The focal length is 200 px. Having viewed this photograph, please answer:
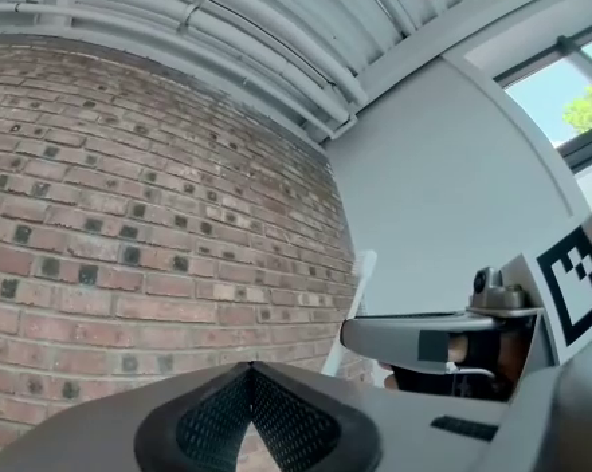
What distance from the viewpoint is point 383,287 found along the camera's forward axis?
102.2 cm

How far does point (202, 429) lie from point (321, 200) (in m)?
1.116

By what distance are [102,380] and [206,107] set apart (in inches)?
39.41

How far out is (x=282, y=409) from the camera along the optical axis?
67 mm

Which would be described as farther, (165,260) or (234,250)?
(234,250)

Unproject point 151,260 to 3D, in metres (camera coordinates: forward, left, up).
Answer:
(0.377, 0.321, -0.048)

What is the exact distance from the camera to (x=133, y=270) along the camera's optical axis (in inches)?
13.39

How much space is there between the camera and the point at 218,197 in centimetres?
60.2

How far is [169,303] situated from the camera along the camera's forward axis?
37.0cm

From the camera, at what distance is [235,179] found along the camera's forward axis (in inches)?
27.49

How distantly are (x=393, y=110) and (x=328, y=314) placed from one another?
4.498 ft

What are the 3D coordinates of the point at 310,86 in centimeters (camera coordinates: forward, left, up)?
(96.8, -10.4, 76.8)

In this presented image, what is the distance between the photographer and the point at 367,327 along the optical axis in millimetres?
132

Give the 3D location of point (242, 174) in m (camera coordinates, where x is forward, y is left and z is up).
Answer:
(0.735, 0.193, 0.232)

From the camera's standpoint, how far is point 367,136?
1.361 m

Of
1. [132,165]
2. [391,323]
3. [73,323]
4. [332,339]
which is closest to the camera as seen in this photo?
[391,323]

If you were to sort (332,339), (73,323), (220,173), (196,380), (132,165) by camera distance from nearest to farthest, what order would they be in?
(196,380) → (73,323) → (132,165) → (220,173) → (332,339)

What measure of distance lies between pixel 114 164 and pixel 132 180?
0.070 m

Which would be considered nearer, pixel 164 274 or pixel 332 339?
pixel 164 274

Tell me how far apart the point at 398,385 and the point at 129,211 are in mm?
568

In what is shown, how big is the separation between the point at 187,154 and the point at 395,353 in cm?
70.8

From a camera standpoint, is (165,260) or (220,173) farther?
(220,173)

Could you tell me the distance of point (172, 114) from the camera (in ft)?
2.005
